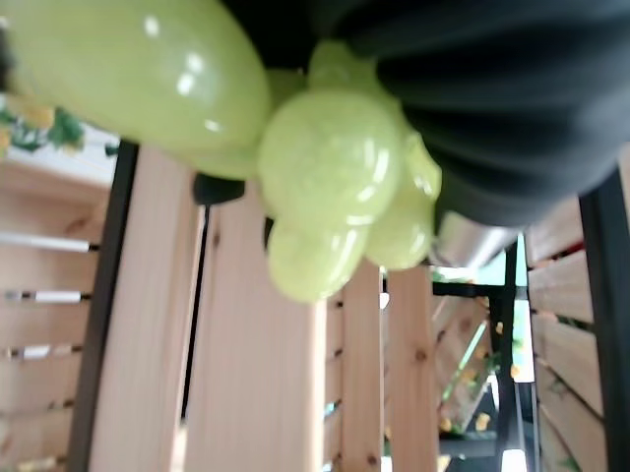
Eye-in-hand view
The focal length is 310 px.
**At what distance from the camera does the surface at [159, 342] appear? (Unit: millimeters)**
144 millimeters

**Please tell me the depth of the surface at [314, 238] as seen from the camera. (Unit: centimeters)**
6.1 centimeters

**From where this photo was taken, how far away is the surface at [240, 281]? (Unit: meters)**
0.124 meters

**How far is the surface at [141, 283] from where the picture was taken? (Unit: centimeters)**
15.4 centimeters

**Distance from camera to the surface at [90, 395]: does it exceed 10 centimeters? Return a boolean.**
true

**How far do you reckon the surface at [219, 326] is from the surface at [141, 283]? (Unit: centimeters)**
5.8 centimeters

